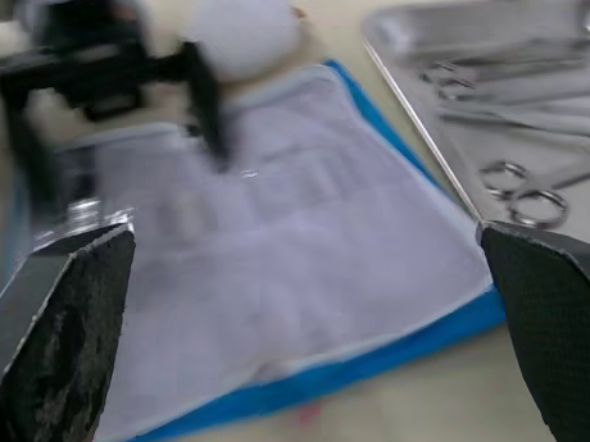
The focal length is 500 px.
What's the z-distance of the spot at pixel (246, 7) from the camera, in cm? Estimated at 29.4cm.
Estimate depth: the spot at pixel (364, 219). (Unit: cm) The camera is 21.4cm from the spot at pixel (364, 219).
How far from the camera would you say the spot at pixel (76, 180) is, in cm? Around 23.2cm.
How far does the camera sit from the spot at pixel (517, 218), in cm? Its depth is about 22.2cm.
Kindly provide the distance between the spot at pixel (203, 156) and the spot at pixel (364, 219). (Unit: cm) Estimated: 8.6cm.
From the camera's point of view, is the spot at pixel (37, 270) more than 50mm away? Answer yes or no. yes
